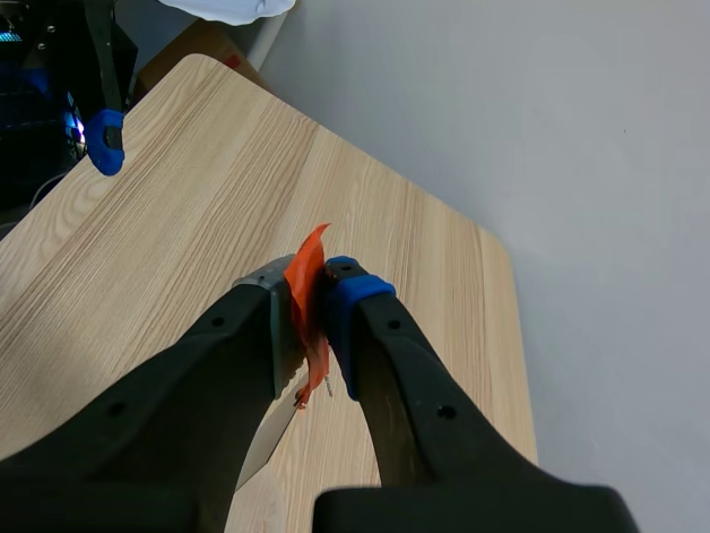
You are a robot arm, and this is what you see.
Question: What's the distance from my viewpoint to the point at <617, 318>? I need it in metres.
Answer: 0.704 m.

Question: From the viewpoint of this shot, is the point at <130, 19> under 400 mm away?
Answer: No.

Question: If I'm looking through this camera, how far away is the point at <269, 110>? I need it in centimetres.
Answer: 62.8 cm.

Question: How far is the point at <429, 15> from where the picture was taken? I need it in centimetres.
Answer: 72.5 cm.

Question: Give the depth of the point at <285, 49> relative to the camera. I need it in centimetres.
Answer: 94.2 cm.

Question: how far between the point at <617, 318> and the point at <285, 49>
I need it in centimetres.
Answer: 83.0 cm.

